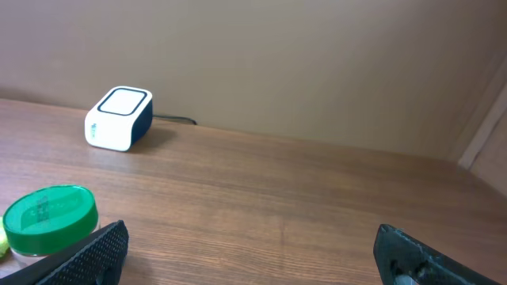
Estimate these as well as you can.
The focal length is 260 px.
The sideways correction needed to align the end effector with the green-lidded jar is 16.7cm left.
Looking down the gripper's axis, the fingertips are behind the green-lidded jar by 9.3cm.
